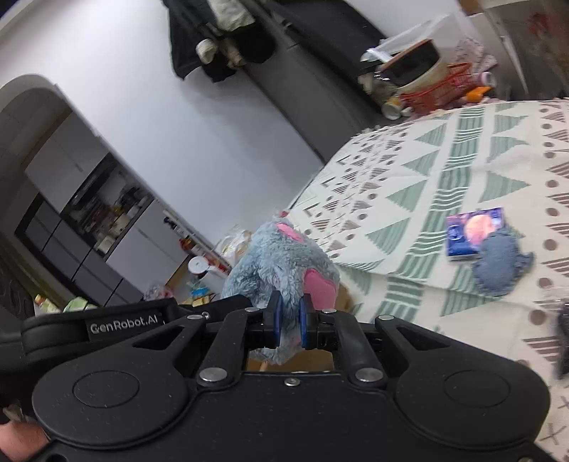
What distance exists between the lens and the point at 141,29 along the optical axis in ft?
3.339

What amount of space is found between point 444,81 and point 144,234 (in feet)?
8.446

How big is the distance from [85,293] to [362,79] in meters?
3.295

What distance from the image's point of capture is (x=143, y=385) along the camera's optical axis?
0.046 m

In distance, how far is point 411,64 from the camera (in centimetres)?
45.3

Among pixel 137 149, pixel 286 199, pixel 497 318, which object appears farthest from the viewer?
pixel 286 199

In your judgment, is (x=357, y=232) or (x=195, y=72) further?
(x=195, y=72)

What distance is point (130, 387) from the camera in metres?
0.044

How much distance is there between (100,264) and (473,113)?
10.831ft

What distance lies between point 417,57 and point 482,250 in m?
0.466

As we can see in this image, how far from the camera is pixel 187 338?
0.072m

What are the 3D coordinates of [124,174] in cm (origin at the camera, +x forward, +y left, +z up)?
(249.9, 187.6, 66.9)

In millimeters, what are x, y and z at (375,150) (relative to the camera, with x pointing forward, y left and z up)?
(568, -191, 192)

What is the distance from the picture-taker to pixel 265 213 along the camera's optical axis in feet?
5.256

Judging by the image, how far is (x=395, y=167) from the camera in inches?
18.54

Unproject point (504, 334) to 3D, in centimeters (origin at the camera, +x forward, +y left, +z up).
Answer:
(16.4, -18.6, -8.8)

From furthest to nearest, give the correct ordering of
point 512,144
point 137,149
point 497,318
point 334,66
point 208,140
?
point 208,140 > point 137,149 > point 334,66 > point 512,144 > point 497,318

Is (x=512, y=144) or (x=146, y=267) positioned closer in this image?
(x=512, y=144)

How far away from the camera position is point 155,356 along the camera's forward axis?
5.8 cm

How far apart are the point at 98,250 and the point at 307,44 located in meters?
2.442

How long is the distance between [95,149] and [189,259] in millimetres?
1529

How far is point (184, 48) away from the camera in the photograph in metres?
1.048

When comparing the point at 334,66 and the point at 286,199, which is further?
the point at 286,199
